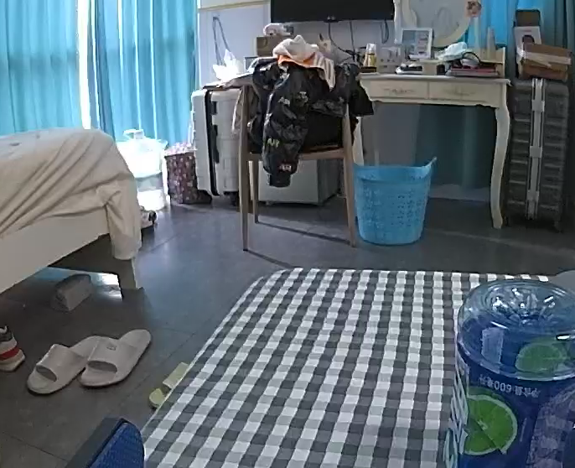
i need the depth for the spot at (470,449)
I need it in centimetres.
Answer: About 22.6 centimetres
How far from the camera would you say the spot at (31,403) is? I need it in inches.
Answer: About 46.1 inches
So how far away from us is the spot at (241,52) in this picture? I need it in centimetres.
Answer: About 305.9 centimetres
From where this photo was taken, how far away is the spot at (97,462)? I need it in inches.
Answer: About 3.4 inches
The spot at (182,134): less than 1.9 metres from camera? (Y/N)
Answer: N
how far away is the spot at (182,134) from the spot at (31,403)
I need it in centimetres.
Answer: About 252.5 centimetres
